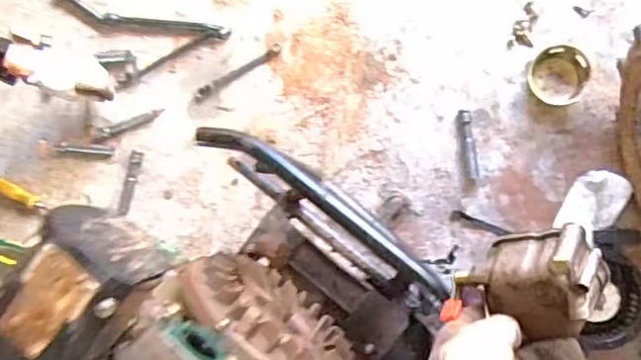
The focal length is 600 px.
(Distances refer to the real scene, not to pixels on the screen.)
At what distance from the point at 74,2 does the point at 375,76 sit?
0.640m

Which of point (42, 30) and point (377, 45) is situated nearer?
point (377, 45)

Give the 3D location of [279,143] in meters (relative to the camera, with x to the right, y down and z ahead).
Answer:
(-0.080, -0.071, 1.167)

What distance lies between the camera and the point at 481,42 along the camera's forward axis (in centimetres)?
109.0

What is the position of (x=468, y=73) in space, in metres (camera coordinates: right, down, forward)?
(0.270, -0.194, 1.093)

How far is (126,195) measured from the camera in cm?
121.7

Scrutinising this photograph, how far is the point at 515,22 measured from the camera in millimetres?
1078

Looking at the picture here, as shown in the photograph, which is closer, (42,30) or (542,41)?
(542,41)

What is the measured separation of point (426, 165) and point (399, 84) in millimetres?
160

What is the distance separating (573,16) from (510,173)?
0.298 m

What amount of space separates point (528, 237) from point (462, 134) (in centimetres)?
61.7

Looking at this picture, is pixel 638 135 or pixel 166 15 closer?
pixel 638 135

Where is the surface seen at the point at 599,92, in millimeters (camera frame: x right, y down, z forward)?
(488, -153, 1045)

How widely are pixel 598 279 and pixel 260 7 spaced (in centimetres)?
87.5

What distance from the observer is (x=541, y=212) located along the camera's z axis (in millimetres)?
1074

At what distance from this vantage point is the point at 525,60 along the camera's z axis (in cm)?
106.6

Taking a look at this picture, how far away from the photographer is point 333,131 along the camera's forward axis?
1145 millimetres

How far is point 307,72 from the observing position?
3.757 feet

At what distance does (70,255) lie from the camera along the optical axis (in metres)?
0.458

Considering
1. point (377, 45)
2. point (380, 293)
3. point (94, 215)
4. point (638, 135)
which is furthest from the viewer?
point (377, 45)

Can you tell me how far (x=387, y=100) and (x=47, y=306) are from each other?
0.779 m

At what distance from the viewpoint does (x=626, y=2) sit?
3.431 ft

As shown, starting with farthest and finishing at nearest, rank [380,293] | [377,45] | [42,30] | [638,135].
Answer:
[42,30] → [377,45] → [638,135] → [380,293]
